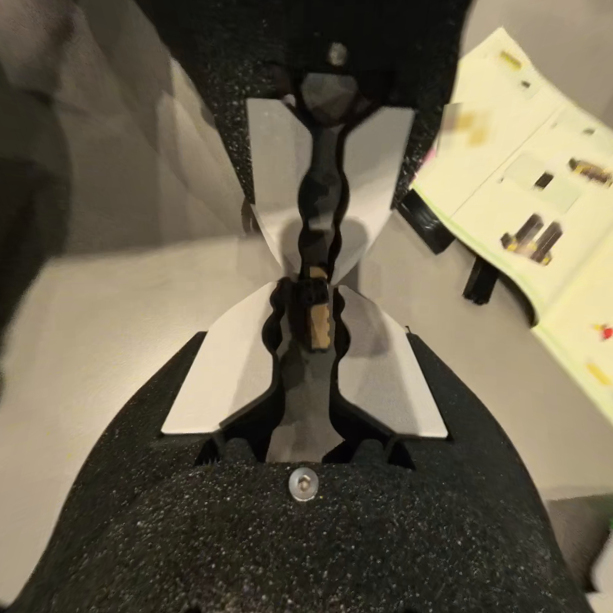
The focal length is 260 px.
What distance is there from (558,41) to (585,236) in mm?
192

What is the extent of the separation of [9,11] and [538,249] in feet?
1.213

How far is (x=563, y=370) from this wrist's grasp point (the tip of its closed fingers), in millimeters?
219

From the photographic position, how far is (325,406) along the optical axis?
16.4cm

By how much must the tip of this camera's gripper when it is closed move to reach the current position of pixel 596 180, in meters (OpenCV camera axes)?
(0.234, -0.092, 0.065)

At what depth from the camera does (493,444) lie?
6.0 cm

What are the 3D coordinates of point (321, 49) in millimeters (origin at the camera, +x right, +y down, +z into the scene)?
(5, -88, 89)

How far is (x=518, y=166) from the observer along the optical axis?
0.207 m

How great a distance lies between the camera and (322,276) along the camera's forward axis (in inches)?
6.11

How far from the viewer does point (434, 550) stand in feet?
0.137

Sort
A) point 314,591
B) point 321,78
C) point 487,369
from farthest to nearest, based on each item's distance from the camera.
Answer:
point 487,369, point 321,78, point 314,591

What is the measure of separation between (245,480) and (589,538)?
30.1cm

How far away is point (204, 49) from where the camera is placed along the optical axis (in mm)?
89

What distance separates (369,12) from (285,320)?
0.136m

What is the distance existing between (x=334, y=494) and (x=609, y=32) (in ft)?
1.521

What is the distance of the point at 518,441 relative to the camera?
0.620 feet

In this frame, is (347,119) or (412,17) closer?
(412,17)

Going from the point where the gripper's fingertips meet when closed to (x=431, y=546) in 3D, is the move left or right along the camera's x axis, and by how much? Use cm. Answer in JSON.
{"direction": "right", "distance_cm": 2.0}

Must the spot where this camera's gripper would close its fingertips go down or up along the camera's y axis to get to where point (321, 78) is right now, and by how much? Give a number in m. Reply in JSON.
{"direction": "up", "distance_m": 0.087}

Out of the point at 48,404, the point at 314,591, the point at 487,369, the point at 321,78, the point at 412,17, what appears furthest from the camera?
the point at 487,369

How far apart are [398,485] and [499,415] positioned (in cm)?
19.1

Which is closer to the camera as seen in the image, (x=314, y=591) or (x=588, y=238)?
(x=314, y=591)

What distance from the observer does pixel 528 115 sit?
0.217 meters

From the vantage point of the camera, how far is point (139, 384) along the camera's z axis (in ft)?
0.474

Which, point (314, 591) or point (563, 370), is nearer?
point (314, 591)

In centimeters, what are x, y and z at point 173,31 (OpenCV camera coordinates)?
(-4.5, -9.3, 8.7)

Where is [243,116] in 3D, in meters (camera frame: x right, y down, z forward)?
(-0.025, -0.075, 0.102)
